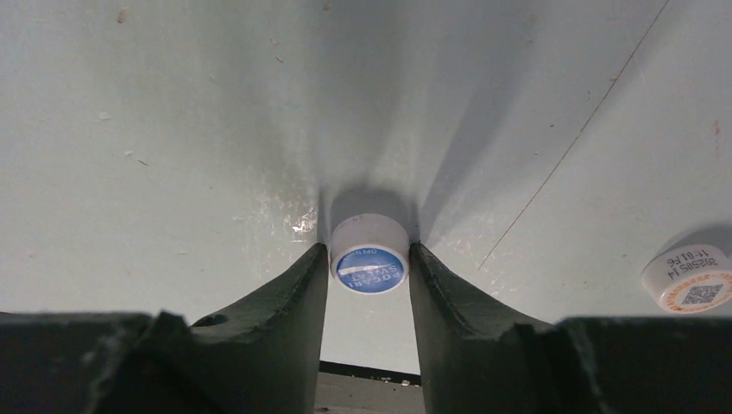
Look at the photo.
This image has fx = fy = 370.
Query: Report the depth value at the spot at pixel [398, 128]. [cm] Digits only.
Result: 11.6
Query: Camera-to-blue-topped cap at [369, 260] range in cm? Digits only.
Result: 12.8
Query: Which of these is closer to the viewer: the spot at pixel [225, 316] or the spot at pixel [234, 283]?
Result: spot at pixel [225, 316]
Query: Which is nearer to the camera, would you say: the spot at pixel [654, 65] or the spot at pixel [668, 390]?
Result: spot at pixel [668, 390]
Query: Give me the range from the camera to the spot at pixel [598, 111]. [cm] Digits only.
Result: 11.1
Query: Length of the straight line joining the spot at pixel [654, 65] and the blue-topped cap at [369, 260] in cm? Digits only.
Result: 10.1
